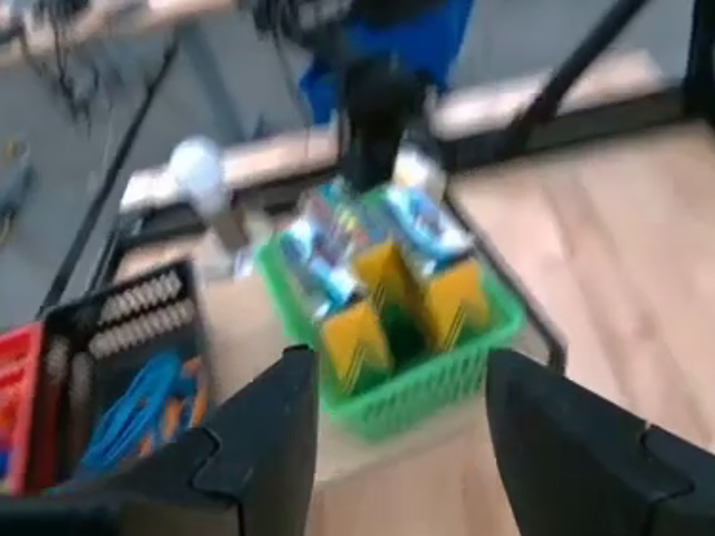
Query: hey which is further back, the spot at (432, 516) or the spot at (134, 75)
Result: the spot at (134, 75)
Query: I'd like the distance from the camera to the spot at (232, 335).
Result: ~43.6 centimetres
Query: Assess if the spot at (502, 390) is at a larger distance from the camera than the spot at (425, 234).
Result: nope
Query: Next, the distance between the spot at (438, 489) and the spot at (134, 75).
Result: ~349.8 centimetres
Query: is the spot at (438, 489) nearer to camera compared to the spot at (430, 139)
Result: yep
